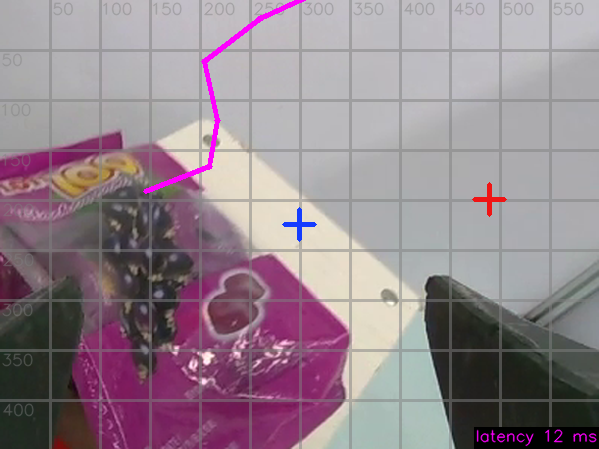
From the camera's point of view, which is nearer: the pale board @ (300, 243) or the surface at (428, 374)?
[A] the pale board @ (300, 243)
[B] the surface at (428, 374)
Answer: A
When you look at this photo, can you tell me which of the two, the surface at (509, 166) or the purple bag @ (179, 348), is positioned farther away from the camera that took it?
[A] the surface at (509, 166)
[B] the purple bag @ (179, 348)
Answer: A
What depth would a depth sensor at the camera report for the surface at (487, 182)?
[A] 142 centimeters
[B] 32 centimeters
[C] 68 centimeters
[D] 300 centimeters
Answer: C
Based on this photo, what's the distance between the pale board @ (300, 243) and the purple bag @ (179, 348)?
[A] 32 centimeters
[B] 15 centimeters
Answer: B
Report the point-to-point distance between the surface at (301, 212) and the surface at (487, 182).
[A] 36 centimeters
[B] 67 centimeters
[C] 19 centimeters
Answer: A
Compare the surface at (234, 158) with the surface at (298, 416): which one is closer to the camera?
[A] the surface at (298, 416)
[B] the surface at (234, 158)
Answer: A
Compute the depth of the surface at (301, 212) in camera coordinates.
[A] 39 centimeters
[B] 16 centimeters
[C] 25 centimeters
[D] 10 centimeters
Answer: A
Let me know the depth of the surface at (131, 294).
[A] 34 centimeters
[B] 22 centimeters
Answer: B
